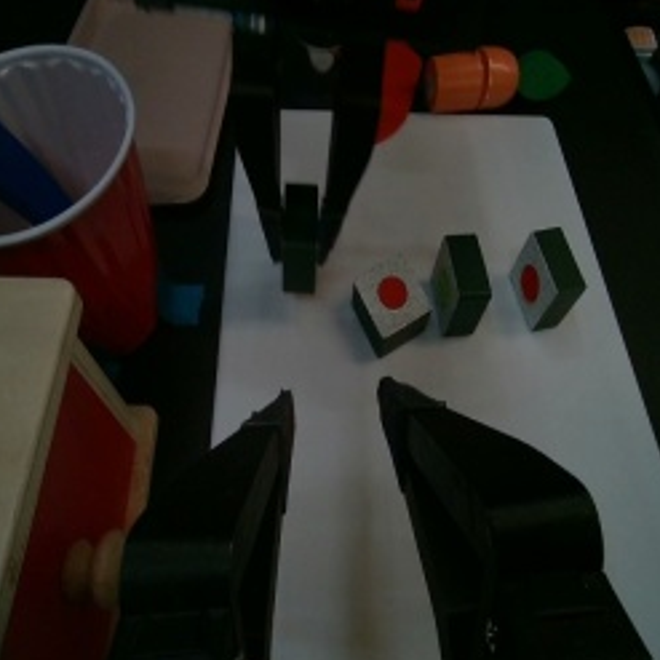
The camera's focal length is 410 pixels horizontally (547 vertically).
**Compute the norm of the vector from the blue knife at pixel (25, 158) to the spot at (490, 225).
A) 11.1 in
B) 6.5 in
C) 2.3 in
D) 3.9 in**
A

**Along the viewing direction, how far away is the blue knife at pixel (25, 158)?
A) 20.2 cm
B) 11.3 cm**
A

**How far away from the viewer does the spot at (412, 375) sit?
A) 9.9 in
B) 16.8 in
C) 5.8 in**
A

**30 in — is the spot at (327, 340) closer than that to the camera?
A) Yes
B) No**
A

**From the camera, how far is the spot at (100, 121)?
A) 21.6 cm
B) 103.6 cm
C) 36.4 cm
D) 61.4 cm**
A

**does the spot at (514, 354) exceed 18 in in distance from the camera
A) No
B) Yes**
A

